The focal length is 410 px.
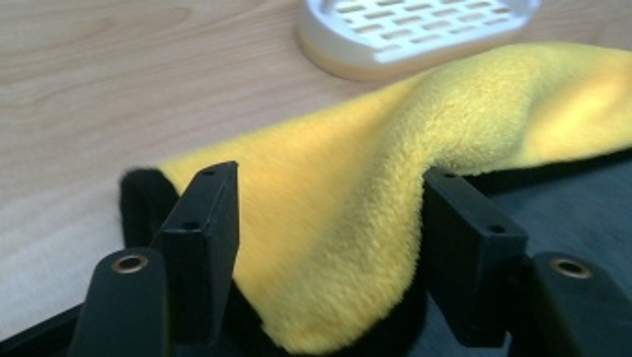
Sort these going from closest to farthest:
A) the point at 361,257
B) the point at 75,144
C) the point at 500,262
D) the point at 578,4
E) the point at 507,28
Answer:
the point at 500,262 < the point at 361,257 < the point at 75,144 < the point at 507,28 < the point at 578,4

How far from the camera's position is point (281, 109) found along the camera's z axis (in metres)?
0.20

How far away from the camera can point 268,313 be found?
0.10 meters

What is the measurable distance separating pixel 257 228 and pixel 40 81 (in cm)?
12.7

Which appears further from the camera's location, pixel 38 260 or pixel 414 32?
pixel 414 32

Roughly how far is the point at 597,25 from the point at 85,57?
1.170 feet

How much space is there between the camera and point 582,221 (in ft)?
0.67

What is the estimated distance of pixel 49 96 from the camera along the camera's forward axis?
0.17 m

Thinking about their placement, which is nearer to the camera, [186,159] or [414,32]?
[186,159]

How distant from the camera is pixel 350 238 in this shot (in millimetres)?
99

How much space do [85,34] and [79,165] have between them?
0.08 metres

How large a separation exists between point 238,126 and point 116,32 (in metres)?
0.09

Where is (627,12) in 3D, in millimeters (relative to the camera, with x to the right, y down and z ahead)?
(251, -135, 345)

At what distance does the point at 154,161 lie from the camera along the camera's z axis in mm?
167

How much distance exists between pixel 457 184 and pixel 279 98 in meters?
0.13

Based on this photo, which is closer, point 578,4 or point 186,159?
point 186,159

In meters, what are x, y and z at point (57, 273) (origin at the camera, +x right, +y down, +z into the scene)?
(-0.090, 0.033, 0.134)

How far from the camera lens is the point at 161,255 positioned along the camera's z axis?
0.07 meters

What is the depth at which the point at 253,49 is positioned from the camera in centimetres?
21.9

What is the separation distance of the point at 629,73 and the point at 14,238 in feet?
1.02

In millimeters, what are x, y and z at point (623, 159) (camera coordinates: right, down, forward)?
(163, -10, 228)

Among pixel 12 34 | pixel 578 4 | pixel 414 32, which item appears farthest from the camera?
pixel 578 4

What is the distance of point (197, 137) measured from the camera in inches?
7.04
